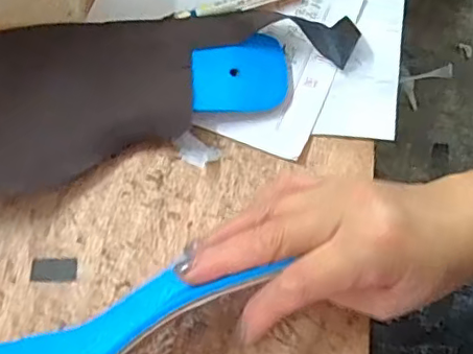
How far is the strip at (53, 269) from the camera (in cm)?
35.3
